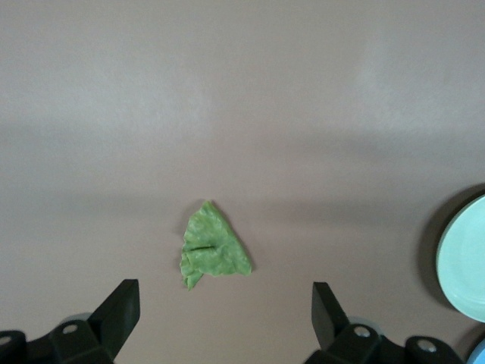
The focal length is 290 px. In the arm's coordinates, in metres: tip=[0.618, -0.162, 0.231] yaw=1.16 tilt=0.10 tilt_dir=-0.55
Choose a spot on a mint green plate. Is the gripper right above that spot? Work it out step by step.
Mint green plate: pixel (460, 257)
Spot straight below the gripper: (239, 199)
Offset right in the picture ≈ 0.298 m
Offset up in the picture ≈ -0.083 m
Picture right, in the arm's axes = (cos(yaw), sin(yaw)) = (cos(1.16), sin(1.16)) = (0.399, 0.917)
Picture up, in the arm's axes = (-sin(yaw), cos(yaw)) = (-0.917, 0.399)
Move = offset right × picture right + offset up × picture up = 0.298 × (0.399, 0.917) + (-0.083) × (-0.917, 0.399) = (0.195, 0.240) m
New position = tip + move = (0.618, -0.162) + (0.195, 0.240) = (0.813, 0.078) m
Distance to move = √(0.195² + 0.240²) = 0.309 m
Lined up (within 0.02 m)? 0.309 ≥ 0.02, so no
